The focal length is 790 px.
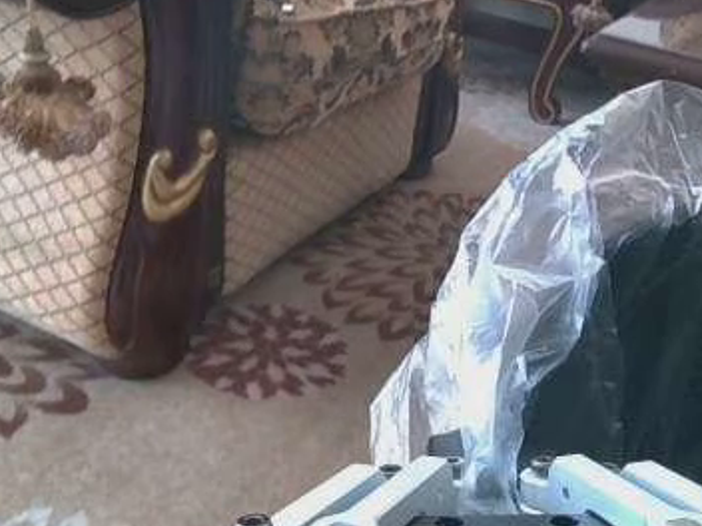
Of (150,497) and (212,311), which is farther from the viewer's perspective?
(212,311)

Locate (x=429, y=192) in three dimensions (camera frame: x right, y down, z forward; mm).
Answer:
(163, -145, 1605)

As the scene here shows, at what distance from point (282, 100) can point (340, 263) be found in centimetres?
38.6

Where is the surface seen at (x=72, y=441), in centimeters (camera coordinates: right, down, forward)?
(-30.5, 19.8, 90.8)

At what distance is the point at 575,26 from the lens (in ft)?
6.35

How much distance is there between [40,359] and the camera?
1027mm

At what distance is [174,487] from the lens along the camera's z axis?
861mm

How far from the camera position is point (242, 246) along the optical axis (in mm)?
1096

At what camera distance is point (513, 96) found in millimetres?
2281

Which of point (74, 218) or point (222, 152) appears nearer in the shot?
point (74, 218)

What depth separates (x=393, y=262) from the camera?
4.393 feet

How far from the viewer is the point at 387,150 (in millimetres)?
1442

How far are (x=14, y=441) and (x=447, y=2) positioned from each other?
89.2 cm

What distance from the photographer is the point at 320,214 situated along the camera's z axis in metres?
1.29

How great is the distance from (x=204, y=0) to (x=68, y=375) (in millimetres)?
485

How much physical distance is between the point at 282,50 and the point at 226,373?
0.41 meters

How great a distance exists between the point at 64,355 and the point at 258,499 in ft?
1.13

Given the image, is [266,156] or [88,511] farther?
[266,156]

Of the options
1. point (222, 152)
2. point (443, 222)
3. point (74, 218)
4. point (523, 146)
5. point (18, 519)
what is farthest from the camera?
point (523, 146)

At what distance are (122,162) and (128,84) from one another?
8.2cm

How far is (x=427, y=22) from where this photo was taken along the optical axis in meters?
1.22

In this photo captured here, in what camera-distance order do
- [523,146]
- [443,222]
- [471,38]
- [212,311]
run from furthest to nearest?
[471,38]
[523,146]
[443,222]
[212,311]

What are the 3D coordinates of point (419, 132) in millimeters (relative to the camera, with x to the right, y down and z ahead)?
(138, -260, 1558)
